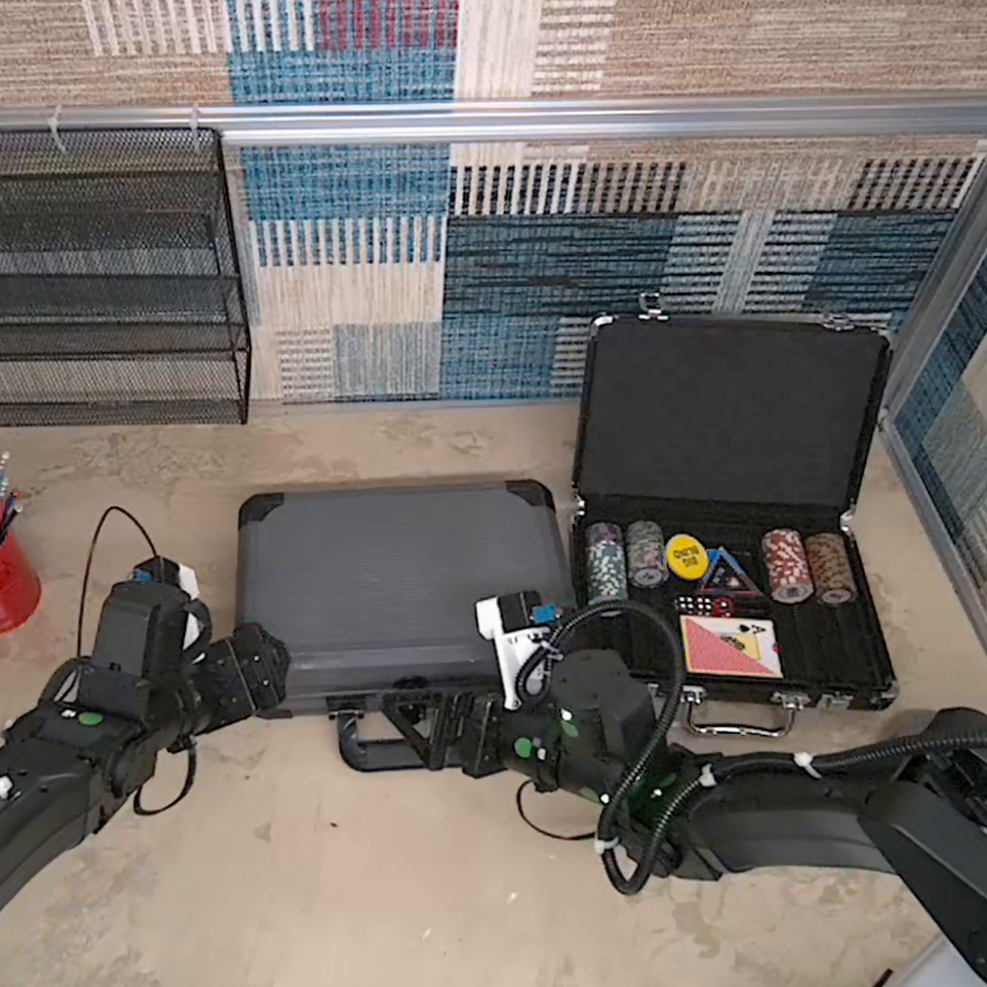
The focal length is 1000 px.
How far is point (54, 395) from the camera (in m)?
1.248
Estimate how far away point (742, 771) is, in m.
0.651
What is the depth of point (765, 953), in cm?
82.9
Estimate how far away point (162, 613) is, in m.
0.693
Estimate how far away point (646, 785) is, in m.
0.726
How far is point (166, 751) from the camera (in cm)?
75.6
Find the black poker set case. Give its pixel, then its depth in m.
(733, 460), 1.059 m
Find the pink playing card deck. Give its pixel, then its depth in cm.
(742, 646), 98.3 cm
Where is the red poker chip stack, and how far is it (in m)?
(785, 559), 1.025 m
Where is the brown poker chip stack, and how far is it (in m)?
(828, 553), 1.038 m
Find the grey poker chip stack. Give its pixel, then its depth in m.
(643, 540), 1.050 m
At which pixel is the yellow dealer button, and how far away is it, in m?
(687, 557), 1.053 m
